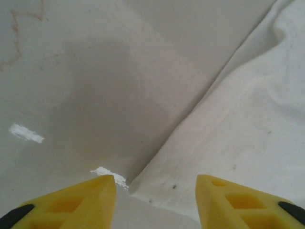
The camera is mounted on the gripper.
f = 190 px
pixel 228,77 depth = 111 millimetres
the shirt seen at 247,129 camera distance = 125 millimetres
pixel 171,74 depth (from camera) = 101 millimetres
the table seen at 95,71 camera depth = 91 millimetres
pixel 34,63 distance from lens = 83 millimetres
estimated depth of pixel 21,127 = 89 millimetres
